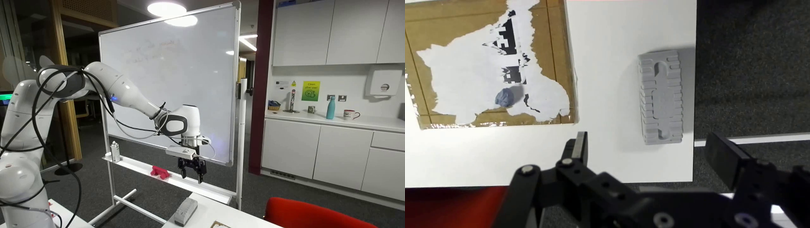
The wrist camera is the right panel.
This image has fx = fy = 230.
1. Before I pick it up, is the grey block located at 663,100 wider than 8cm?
No
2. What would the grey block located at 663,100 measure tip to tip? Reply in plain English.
That's around 13.4cm.
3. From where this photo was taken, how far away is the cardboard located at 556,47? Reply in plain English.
Maybe 36.1cm.
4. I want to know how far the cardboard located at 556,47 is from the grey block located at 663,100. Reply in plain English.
I'd say 18.3cm.
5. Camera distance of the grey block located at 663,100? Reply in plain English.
Somewhere near 31.9cm.
